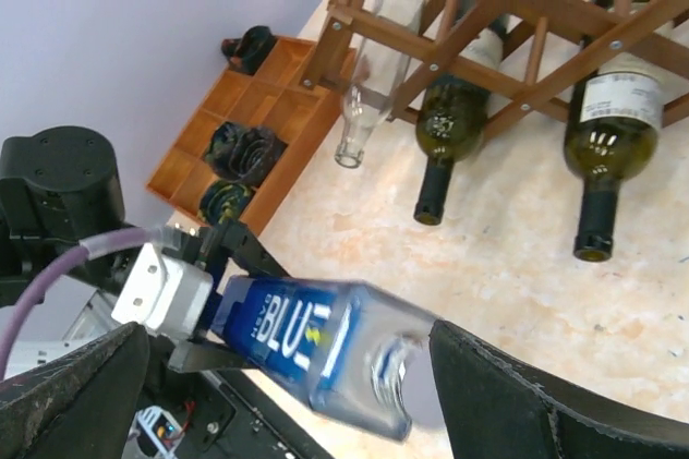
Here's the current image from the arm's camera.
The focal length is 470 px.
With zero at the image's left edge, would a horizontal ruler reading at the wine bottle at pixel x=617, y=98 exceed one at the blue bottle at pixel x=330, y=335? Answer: Yes.
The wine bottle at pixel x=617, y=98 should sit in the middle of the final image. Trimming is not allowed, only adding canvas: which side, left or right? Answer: Right.
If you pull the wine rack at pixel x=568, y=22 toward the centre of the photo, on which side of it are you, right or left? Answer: Left.
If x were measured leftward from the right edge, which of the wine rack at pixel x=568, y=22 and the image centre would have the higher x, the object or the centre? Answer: The centre.
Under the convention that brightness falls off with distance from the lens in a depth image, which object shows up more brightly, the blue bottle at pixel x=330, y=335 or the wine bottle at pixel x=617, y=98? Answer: The blue bottle.
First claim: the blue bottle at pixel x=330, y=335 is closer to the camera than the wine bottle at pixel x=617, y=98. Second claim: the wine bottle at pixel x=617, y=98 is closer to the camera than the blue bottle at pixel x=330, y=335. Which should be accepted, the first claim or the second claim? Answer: The first claim.
